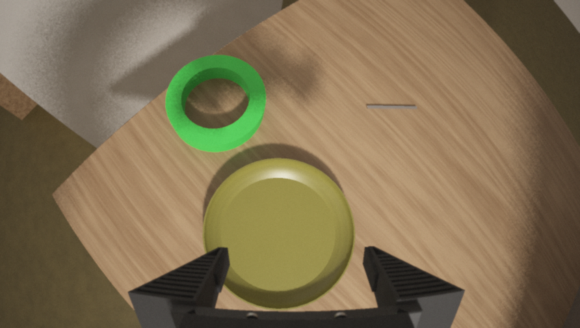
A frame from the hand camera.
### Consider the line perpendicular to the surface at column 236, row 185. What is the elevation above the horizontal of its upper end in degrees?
53°

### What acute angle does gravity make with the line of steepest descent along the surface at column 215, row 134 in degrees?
90°

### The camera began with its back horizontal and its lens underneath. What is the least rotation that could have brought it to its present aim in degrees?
17°

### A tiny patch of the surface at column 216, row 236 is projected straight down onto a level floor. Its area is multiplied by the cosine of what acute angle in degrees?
34°

